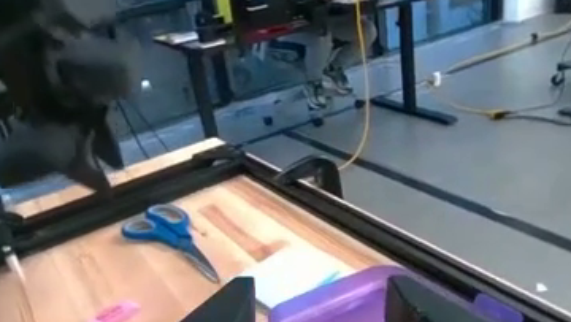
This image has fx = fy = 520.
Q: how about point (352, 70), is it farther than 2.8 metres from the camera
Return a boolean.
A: true
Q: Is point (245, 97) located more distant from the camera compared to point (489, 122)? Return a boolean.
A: true
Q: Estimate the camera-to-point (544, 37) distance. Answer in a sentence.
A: Looking through the camera, point (544, 37) is about 4.68 metres away.
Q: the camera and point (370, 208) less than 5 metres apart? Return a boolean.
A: true
